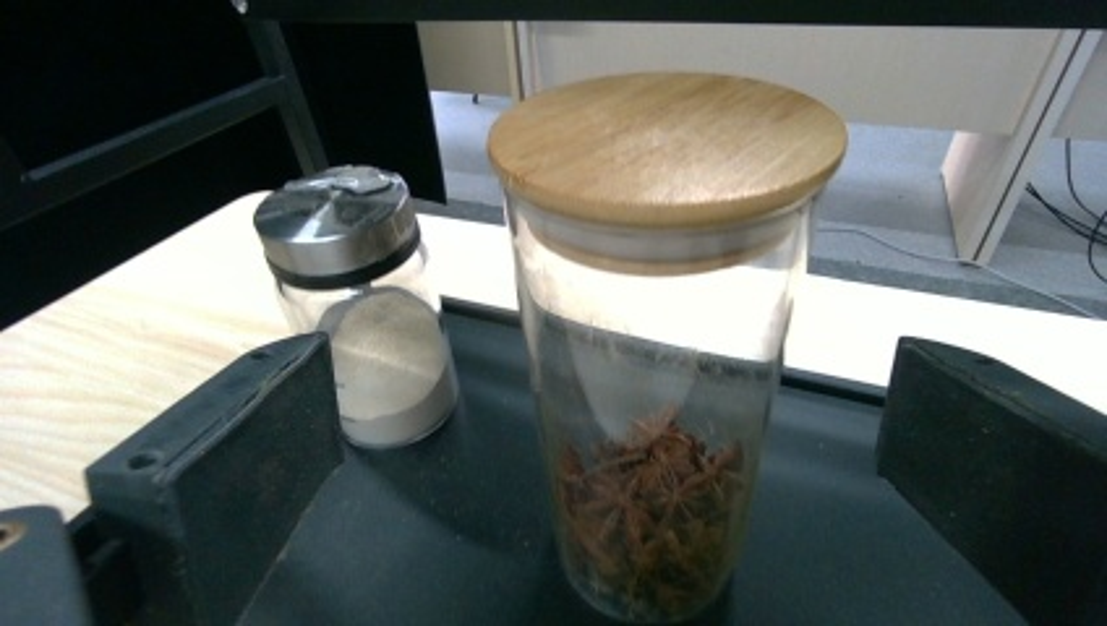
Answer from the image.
**Question:** From where the camera stands, is the spice jar at pixel (335, 225) or the bamboo lid closer?
**Answer:** the bamboo lid

**Question:** How much does the spice jar at pixel (335, 225) measure along its longest side?
**Answer:** 11.6 cm

**Question:** what's the real distance the bamboo lid at pixel (640, 149) to the spice jar at pixel (335, 225)
**Answer:** 12.5 cm

**Question:** Looking at the picture, what's the actual width of the spice jar at pixel (335, 225)?
**Answer:** 5.2 cm

